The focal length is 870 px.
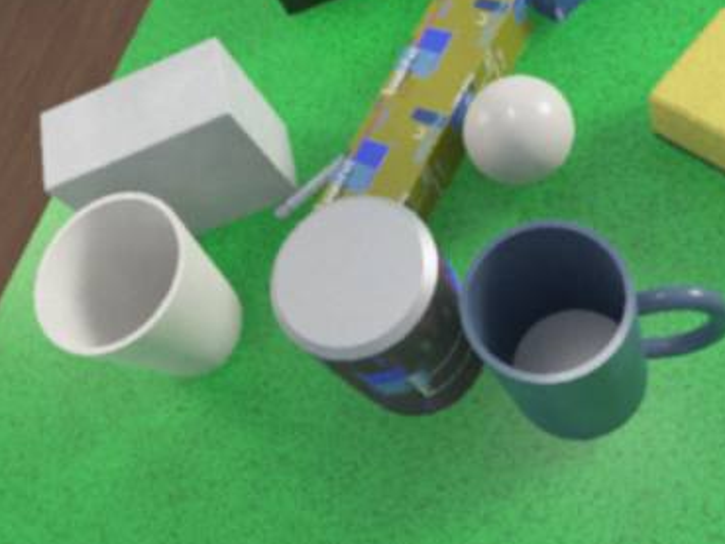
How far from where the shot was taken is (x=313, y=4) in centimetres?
57.0

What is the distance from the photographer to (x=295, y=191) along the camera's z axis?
0.516m

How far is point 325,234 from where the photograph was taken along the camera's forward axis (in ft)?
1.225

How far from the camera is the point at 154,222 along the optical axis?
464mm

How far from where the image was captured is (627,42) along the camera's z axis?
48.5cm

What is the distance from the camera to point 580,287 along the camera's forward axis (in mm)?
403

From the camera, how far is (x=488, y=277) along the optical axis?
364 millimetres

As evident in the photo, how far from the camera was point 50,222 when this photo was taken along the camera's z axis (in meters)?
0.579

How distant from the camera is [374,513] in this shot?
0.435 metres
